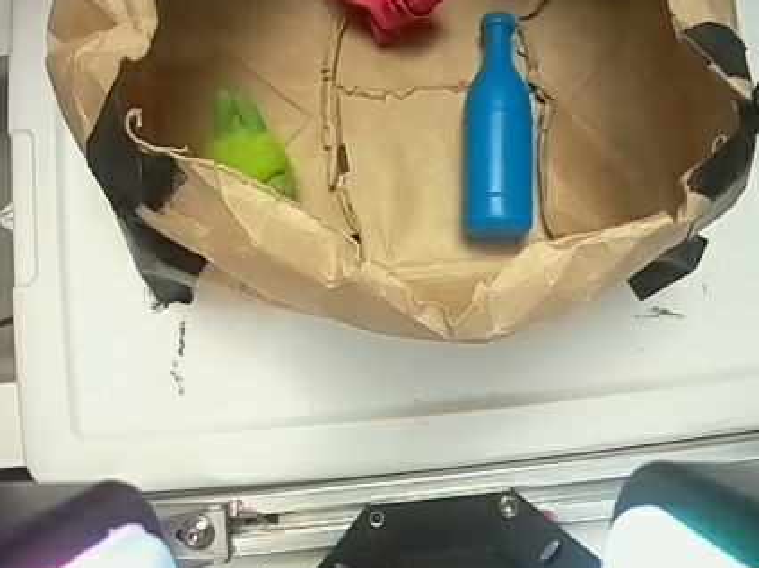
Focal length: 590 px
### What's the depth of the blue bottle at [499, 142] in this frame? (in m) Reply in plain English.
In this image, the depth of the blue bottle at [499, 142] is roughly 0.271 m.

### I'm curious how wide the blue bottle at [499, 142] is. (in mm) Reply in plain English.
Width-wise, the blue bottle at [499, 142] comes in at 32 mm.

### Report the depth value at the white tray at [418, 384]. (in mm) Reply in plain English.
Measured from the camera, the white tray at [418, 384] is 290 mm away.

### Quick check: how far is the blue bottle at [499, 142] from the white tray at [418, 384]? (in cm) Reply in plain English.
In the real scene, the blue bottle at [499, 142] and the white tray at [418, 384] are separated by 12.0 cm, point to point.

